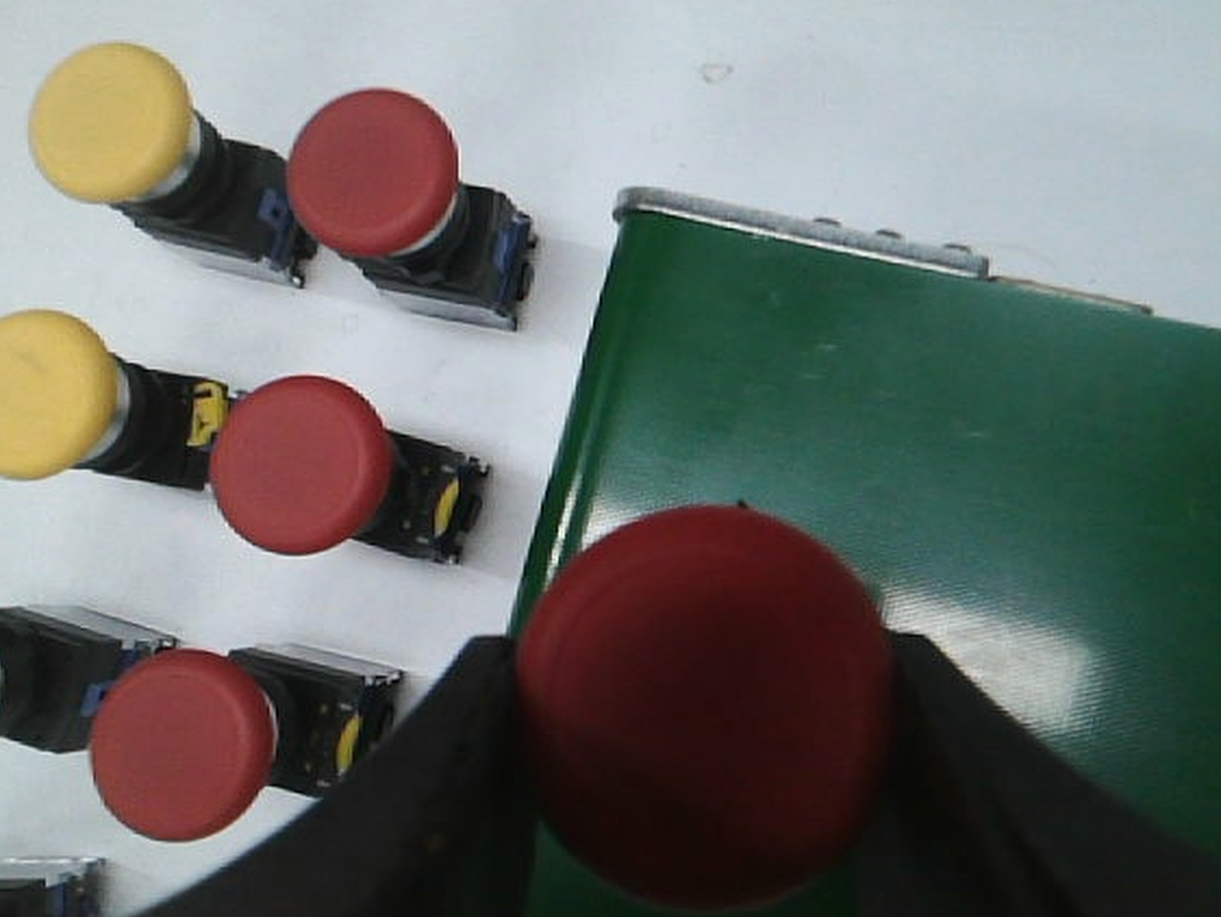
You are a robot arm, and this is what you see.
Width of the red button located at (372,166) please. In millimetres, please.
~37 mm
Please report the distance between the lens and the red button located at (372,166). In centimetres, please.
~23.1 cm
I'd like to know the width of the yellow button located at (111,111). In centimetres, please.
~3.7 cm
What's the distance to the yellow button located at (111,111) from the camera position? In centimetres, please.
~24.1 cm
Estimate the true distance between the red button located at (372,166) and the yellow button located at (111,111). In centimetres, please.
~6.3 cm
